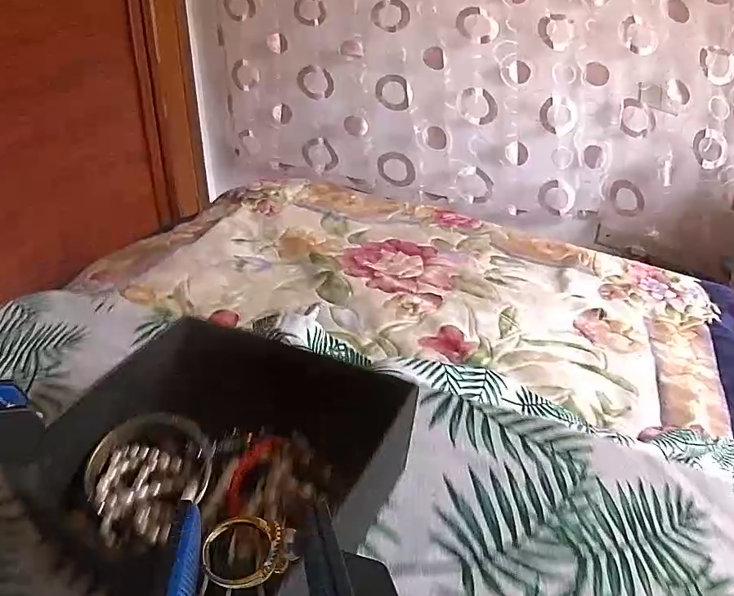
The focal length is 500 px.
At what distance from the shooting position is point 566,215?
1.89m

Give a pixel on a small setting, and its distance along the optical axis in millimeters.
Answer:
[248,553], 169 millimeters

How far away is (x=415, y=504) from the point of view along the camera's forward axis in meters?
0.22

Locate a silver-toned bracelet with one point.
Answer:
(145, 467)

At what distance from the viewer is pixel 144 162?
1.20 meters

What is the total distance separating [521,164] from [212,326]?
1855 mm

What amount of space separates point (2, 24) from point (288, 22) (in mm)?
1352

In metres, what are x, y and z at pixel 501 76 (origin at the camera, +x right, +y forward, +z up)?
(0.538, 1.734, 0.843)

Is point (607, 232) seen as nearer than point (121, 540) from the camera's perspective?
No

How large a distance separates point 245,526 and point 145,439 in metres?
0.07

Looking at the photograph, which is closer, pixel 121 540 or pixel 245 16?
pixel 121 540

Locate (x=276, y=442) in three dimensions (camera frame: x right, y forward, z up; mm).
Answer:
(-39, 214, -64)

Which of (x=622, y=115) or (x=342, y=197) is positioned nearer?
(x=342, y=197)

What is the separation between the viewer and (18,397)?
0.13 metres

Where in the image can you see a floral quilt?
[419,266]

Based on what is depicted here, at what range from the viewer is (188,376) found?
0.818 feet

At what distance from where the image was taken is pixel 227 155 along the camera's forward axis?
7.326ft

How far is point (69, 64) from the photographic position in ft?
2.93

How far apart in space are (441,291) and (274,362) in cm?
79.7

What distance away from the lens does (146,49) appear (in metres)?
1.10
